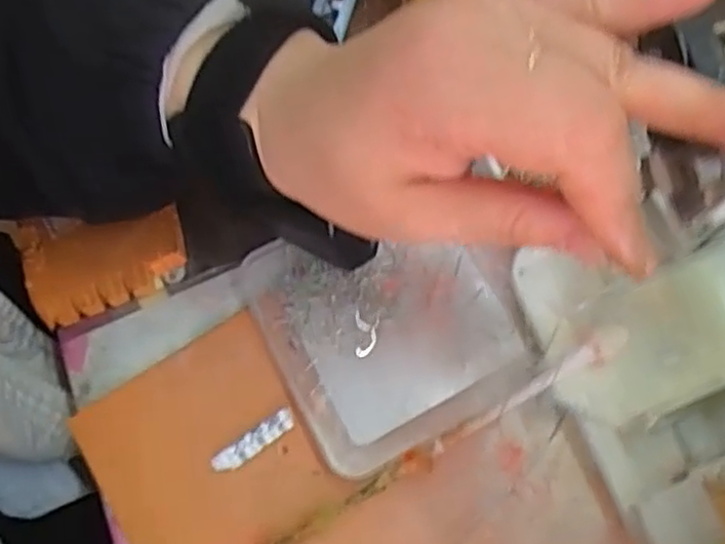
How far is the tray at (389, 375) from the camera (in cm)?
30.8
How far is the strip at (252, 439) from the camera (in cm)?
29.3
